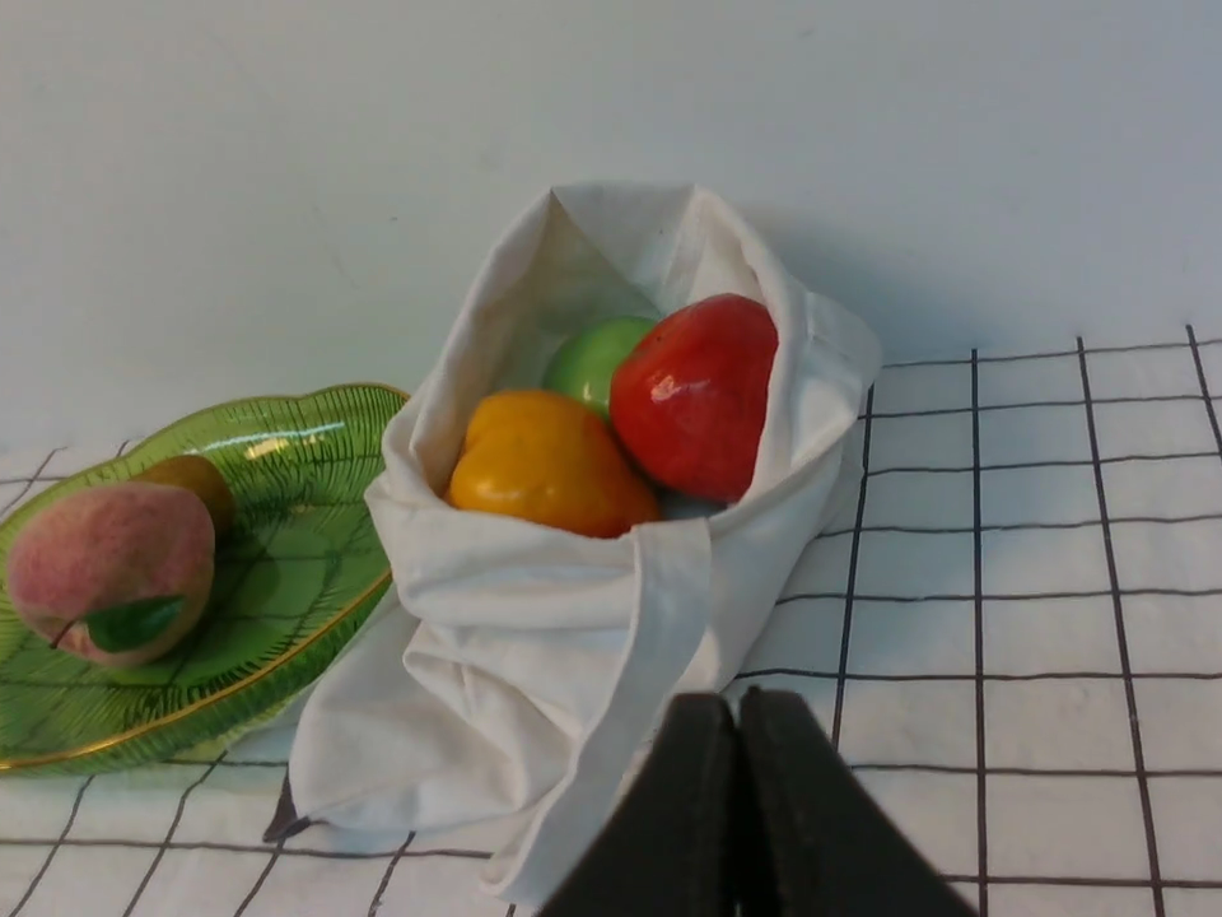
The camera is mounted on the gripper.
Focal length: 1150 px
**Question:** Planning a pinch grasp on the bag: how wide is it? I need it in millimetres.
**Answer:** 162mm

**Question:** Report the longest visible dimension of the bag. I need it in millimetres.
**Answer:** 258mm

